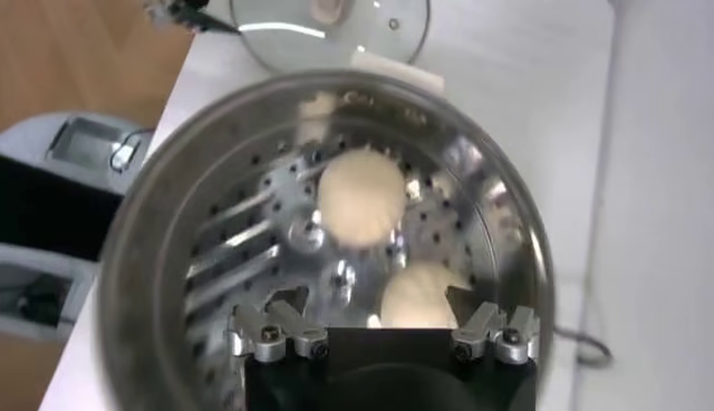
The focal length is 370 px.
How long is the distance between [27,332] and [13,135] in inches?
19.20

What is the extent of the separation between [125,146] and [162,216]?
825 millimetres

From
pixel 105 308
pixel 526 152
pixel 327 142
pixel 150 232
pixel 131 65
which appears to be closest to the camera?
pixel 105 308

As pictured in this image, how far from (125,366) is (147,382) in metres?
0.026

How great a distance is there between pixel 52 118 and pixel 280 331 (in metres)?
1.133

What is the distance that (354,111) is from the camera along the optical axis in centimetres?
31.7

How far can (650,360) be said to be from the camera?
0.380 metres

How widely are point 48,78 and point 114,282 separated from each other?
127.5 cm

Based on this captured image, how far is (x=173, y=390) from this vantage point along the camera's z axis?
0.262m

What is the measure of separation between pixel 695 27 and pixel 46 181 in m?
1.099

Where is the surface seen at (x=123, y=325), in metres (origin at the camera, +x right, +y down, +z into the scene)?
(-0.152, 0.076, 0.232)

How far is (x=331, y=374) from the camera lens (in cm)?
13.3

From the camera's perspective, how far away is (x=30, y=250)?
0.848 metres

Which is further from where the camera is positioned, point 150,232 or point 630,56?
point 630,56

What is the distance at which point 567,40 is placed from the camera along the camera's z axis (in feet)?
1.869

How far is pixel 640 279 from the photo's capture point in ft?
1.378

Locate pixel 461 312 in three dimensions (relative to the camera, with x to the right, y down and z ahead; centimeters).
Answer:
(5.2, 5.4, 18.9)

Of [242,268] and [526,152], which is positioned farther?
[526,152]

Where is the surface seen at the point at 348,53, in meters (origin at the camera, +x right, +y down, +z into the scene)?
(-0.018, -0.216, 0.511)

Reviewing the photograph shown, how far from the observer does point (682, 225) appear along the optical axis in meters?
0.392

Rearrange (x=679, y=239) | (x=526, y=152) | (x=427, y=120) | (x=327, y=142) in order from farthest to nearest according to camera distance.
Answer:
(x=526, y=152) > (x=679, y=239) > (x=327, y=142) > (x=427, y=120)

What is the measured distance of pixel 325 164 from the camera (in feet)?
1.081

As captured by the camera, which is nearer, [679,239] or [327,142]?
[327,142]
